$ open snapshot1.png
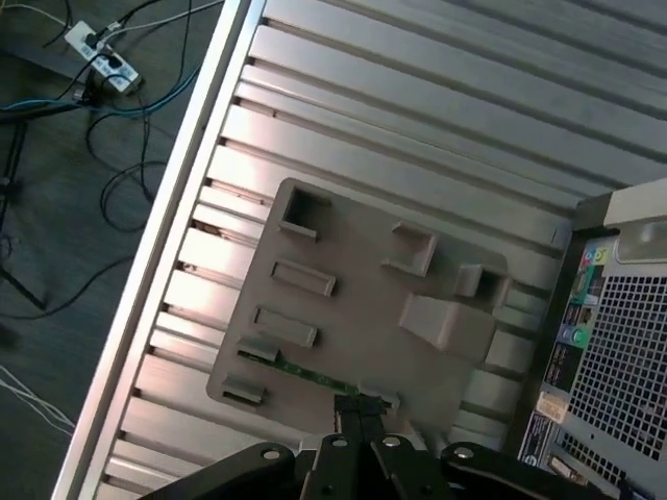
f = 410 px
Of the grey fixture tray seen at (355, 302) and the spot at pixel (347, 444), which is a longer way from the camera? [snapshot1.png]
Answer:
the grey fixture tray seen at (355, 302)
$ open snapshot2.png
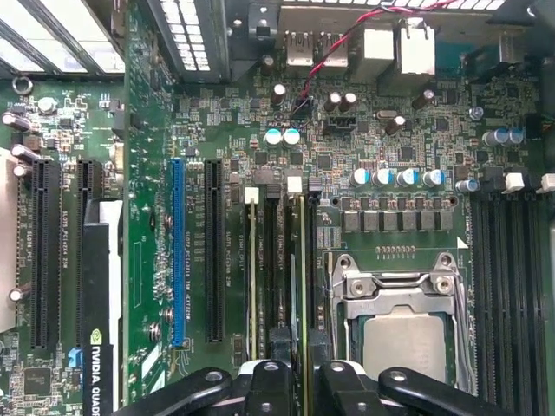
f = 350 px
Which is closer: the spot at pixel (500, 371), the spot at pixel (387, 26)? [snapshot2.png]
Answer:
the spot at pixel (387, 26)
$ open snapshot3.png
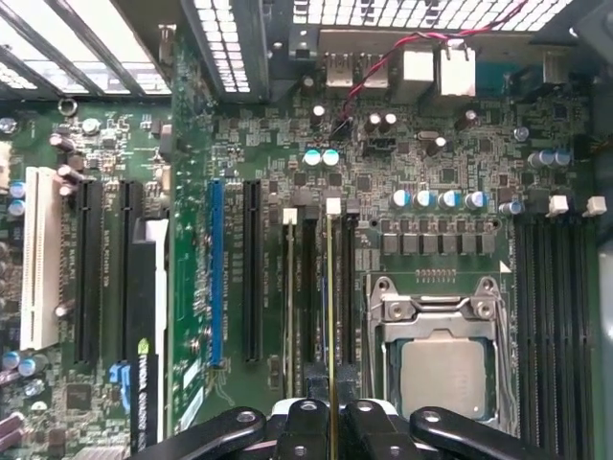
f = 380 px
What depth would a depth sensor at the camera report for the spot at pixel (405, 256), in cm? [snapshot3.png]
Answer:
approximately 19.9 cm
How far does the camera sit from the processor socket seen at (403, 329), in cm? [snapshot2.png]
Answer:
approximately 17.5 cm
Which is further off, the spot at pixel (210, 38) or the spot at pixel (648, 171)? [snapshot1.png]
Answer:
the spot at pixel (210, 38)
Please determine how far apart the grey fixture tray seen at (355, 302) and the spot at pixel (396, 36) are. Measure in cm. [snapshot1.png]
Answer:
approximately 24.8 cm
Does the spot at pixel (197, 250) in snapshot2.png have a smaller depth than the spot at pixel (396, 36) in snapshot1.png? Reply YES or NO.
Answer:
YES
